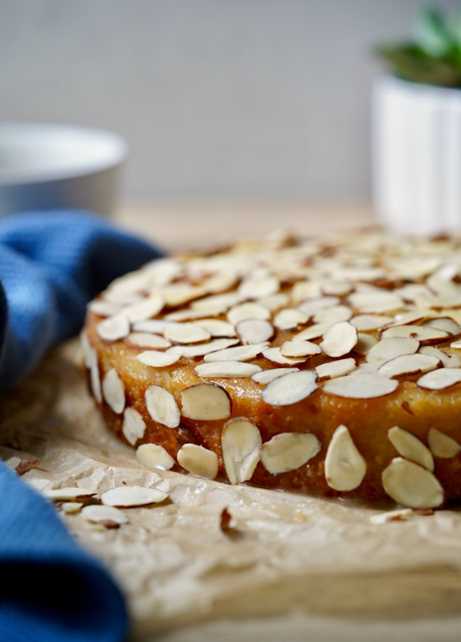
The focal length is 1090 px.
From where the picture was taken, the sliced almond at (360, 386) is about 30.4cm away.
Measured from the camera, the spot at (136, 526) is 29.8cm away.
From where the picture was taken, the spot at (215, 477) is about 32.3cm away.
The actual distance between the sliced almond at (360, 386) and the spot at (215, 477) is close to 5.3cm.
